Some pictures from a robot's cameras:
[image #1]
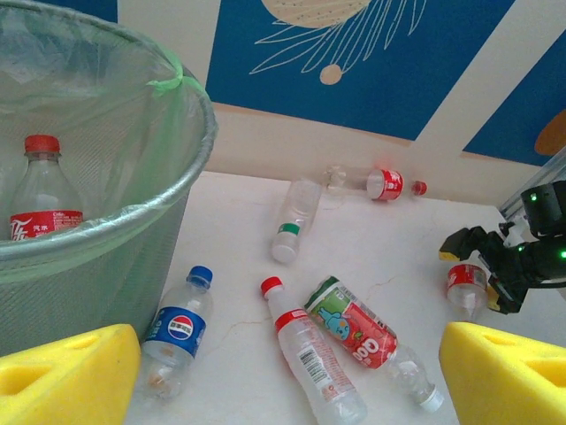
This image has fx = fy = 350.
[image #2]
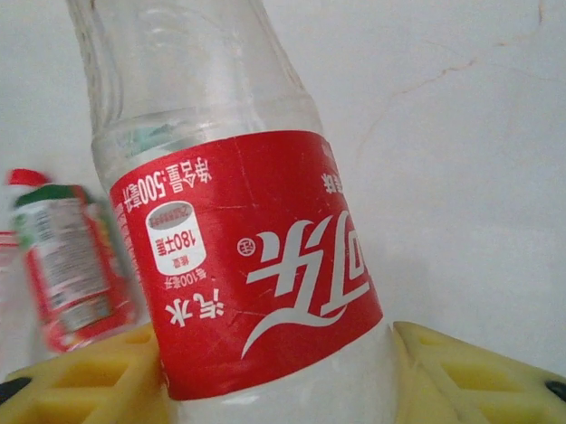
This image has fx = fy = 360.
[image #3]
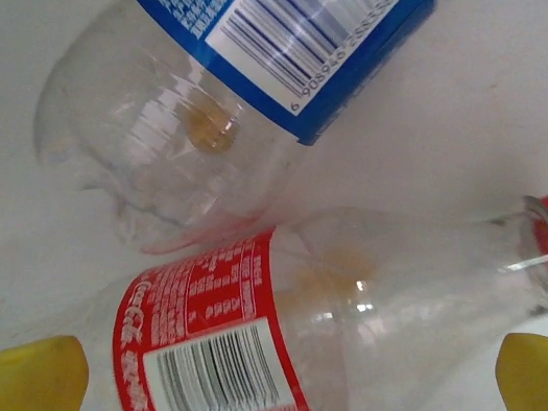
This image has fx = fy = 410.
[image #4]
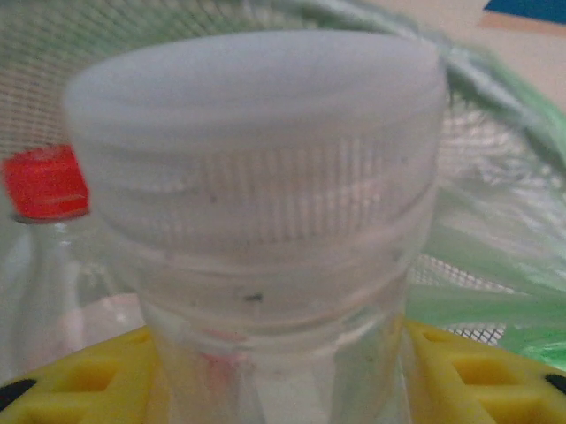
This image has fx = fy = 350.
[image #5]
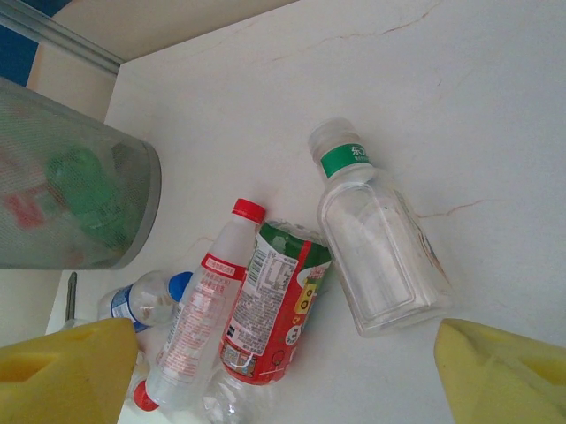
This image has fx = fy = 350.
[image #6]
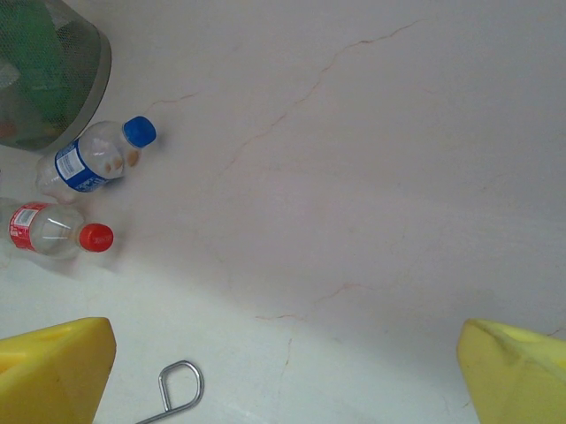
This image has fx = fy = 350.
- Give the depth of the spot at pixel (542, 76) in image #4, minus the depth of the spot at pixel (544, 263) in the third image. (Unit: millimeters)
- 242 millimetres
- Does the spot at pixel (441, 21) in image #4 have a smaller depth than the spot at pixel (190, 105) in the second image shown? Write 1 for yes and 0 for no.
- 0
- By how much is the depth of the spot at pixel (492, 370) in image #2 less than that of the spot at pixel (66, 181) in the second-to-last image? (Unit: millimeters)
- 333 millimetres
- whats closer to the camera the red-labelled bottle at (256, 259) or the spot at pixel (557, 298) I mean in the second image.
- the red-labelled bottle at (256, 259)
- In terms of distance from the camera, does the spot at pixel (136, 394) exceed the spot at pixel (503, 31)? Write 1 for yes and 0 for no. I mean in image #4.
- 0
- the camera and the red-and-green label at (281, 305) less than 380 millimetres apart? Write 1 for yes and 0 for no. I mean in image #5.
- 1
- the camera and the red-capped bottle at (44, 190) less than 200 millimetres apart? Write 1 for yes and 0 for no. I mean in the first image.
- 0
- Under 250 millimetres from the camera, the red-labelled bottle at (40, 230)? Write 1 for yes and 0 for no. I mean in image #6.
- 0
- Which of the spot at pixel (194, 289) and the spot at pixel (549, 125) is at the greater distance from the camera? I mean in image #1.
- the spot at pixel (549, 125)
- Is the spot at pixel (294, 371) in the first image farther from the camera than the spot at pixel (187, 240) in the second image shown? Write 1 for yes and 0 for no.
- 1
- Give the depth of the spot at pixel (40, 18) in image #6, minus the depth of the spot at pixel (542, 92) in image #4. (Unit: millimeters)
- 56 millimetres
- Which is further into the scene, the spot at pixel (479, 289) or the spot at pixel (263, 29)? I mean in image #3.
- the spot at pixel (479, 289)
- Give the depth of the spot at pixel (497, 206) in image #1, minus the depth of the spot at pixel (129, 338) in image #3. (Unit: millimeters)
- 808 millimetres
